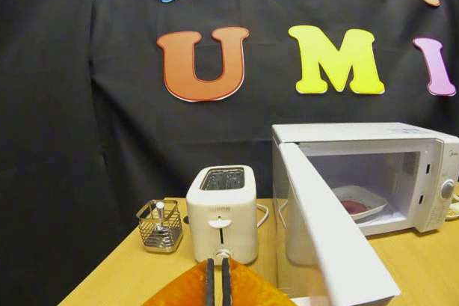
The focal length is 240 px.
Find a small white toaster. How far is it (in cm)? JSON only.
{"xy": [223, 214], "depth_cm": 35.2}
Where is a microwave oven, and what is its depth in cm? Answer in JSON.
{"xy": [375, 170], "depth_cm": 51.8}
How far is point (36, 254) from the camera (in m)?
0.50
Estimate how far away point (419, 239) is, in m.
0.36
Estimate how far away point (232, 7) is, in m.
0.64
